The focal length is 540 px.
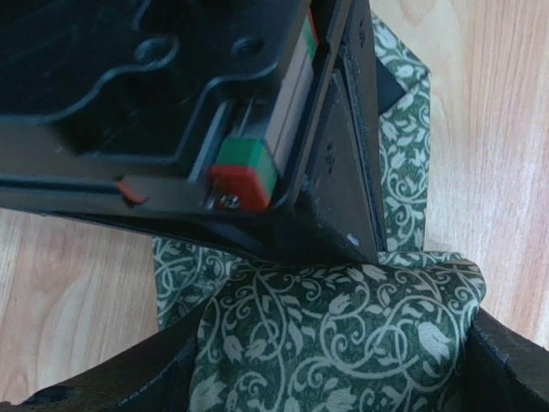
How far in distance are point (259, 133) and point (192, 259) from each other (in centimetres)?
9.2

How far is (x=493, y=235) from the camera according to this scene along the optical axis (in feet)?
0.507

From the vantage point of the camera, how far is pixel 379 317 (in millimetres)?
102

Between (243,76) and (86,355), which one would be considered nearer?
(243,76)

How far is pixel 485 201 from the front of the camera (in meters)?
0.155

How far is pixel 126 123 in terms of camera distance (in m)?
0.064

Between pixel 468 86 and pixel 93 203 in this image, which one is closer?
pixel 93 203

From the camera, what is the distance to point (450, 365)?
10.1 centimetres

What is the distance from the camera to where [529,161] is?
155 millimetres

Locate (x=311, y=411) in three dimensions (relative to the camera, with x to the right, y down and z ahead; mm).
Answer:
(7, 37, 97)

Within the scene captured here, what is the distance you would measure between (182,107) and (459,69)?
0.118 m

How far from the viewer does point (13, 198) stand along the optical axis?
0.082m

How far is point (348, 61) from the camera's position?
9.0cm

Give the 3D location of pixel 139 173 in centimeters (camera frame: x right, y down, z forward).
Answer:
(-1.5, -0.4, 6.4)

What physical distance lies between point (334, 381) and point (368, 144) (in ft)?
0.154

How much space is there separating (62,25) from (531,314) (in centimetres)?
14.3

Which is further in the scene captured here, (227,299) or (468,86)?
(468,86)

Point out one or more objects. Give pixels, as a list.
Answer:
- green patterned tie (336, 340)
